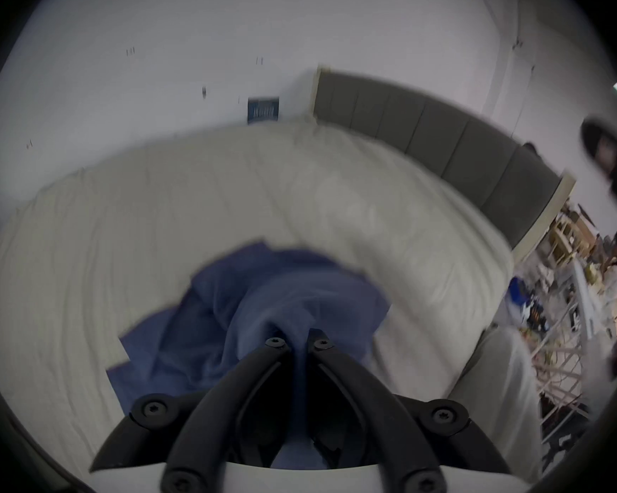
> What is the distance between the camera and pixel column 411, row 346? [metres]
About 0.244m.
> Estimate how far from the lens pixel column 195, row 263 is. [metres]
About 0.277m.
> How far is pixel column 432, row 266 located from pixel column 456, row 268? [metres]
About 0.071m.
